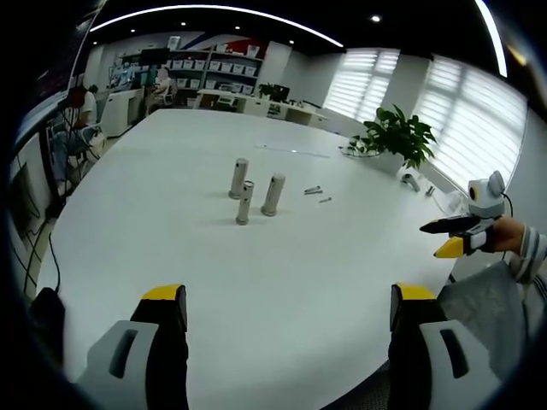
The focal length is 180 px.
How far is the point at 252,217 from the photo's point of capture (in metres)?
0.268

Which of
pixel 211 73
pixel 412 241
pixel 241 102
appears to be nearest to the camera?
pixel 412 241

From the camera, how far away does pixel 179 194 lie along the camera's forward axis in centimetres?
25.7

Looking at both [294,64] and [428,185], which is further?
[294,64]

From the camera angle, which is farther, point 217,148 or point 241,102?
point 241,102

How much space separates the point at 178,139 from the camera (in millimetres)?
428

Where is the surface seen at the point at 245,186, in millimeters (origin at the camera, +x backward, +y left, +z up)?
(-220, 49, 27)

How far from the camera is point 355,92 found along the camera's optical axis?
116.19 inches

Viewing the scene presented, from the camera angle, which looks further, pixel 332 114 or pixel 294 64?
pixel 294 64

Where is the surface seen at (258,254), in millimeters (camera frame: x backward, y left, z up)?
(-217, 33, -56)

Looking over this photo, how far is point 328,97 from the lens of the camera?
11.993ft

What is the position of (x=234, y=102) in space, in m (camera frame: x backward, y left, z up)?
(-3.748, 1.245, 2.603)

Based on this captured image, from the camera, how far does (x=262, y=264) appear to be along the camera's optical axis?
20.7 centimetres

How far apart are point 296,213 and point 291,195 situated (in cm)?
5.5

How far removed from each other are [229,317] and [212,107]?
16.053 ft

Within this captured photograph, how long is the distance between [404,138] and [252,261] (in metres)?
0.887

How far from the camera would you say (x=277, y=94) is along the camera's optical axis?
300.7cm

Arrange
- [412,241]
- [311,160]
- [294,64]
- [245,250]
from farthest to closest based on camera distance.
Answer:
1. [294,64]
2. [311,160]
3. [412,241]
4. [245,250]

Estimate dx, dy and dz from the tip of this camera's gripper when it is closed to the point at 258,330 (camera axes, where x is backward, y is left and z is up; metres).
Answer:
(-0.025, 0.029, -0.057)

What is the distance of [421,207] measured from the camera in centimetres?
60.0

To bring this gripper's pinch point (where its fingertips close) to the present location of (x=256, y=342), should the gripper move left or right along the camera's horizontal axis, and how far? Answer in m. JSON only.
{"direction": "left", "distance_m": 0.030}

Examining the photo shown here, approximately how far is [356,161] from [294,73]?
5.199 meters

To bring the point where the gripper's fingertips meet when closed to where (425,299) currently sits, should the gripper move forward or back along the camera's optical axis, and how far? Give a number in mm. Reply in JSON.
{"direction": "back", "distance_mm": 44}

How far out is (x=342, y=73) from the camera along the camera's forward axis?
124.55 inches

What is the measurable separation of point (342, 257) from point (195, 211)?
0.226 meters

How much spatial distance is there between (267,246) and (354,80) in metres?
4.094

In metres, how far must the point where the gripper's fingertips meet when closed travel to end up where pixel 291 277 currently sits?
0.091
